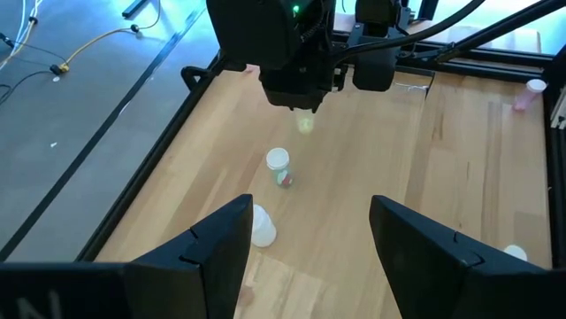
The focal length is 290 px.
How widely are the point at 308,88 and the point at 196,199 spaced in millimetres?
388

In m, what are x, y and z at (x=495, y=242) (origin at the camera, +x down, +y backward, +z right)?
(0.126, -0.445, 0.330)

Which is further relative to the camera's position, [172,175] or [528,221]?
[172,175]

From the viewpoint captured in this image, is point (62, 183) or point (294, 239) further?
point (62, 183)

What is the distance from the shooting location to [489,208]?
0.473 meters

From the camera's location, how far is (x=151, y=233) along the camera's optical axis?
0.532 meters

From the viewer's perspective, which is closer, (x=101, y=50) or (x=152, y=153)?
(x=152, y=153)

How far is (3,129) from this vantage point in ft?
6.674

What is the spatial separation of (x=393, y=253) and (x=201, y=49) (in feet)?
7.971

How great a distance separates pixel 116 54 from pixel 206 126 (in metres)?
2.221

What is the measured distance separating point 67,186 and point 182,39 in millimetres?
1386

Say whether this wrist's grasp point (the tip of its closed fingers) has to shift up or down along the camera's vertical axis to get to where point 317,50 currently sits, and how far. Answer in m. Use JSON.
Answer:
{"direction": "up", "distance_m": 0.117}

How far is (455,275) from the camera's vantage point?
2.37 inches

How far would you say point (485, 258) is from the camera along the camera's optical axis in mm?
60

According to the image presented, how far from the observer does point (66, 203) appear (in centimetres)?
163.3

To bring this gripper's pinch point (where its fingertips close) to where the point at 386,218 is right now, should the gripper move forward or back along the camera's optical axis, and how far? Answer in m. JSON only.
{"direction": "back", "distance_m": 0.019}

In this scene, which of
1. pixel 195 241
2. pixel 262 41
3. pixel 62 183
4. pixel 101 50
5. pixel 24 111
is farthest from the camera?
pixel 101 50

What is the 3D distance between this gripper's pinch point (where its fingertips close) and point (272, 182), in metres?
0.279

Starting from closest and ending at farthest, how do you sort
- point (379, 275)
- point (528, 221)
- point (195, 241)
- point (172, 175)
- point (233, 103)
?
point (195, 241), point (379, 275), point (528, 221), point (172, 175), point (233, 103)

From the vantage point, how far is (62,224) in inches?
61.51

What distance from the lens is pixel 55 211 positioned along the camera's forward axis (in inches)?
63.58

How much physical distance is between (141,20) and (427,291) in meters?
3.095

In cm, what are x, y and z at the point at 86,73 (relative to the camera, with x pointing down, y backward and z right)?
(-70.7, -225.2, -158.8)

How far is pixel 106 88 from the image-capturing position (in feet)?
6.969

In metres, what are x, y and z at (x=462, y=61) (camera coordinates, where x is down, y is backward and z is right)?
(-0.221, -0.623, 0.389)

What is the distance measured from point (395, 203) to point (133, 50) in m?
2.731

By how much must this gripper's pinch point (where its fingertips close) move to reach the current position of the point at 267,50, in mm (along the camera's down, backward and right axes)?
(-95, -86, -23)
